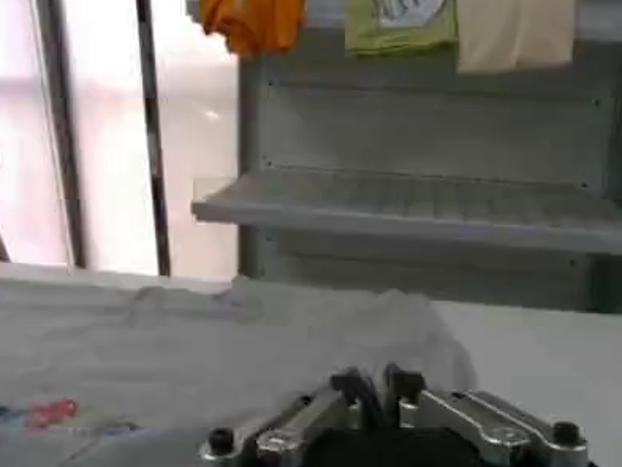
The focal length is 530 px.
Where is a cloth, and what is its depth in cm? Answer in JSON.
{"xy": [513, 5], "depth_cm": 86.2}
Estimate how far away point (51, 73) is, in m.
1.61
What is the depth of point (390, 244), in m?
1.37
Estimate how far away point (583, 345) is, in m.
0.41
